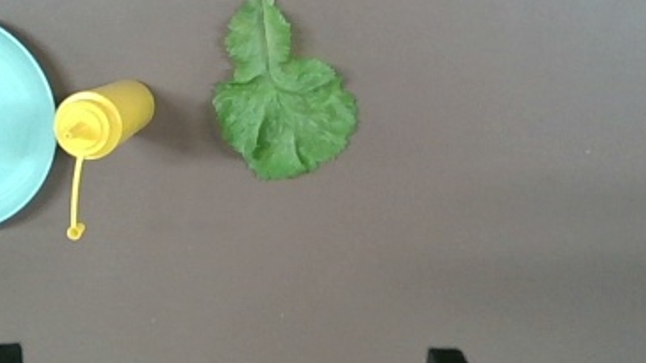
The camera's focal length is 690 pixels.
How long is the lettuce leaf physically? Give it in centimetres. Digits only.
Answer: 14.5
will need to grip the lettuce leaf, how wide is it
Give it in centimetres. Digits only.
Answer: 10.2
